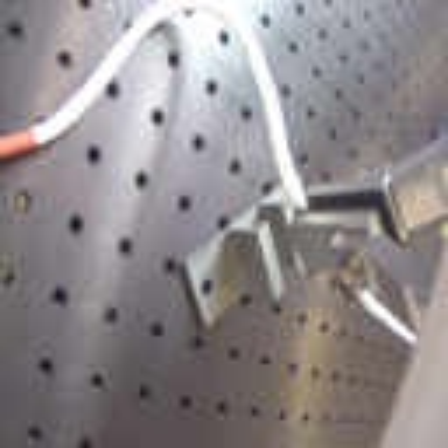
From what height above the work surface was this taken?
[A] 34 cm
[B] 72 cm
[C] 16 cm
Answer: C
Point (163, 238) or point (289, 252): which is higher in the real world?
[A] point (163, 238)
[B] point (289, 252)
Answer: B
